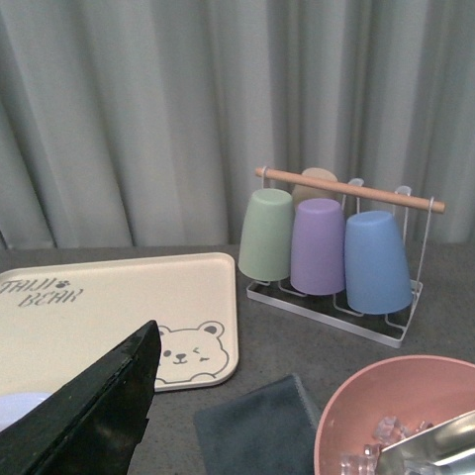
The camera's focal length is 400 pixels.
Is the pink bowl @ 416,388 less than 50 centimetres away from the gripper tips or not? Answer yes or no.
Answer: yes
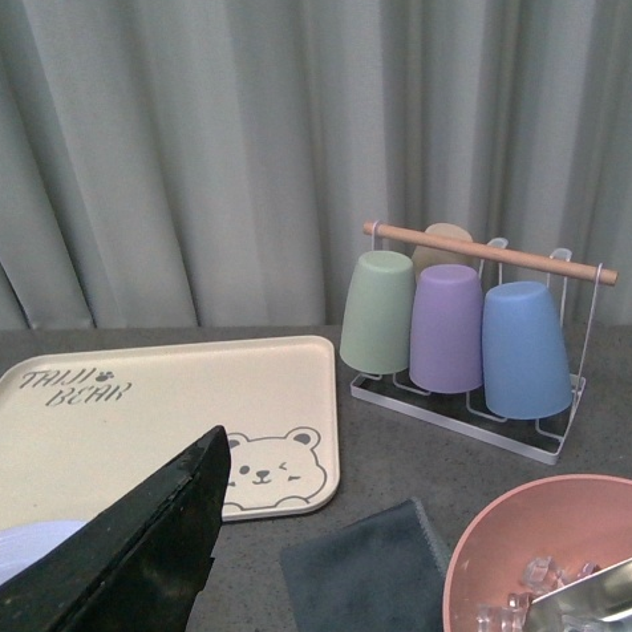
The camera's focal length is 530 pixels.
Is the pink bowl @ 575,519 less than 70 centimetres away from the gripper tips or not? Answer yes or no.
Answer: yes
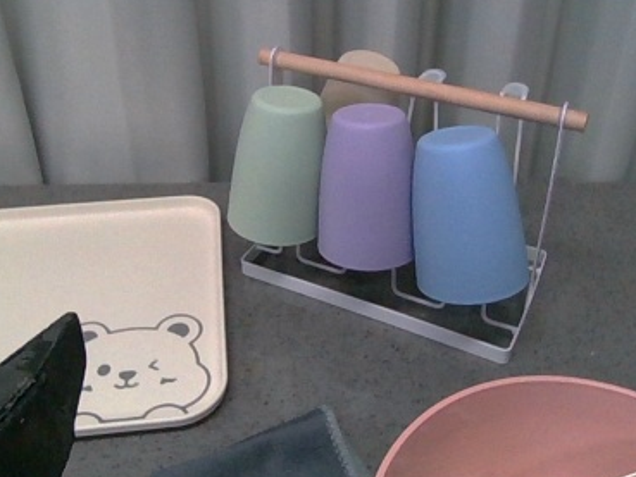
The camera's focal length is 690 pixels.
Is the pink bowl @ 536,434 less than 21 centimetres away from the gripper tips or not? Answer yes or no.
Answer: no
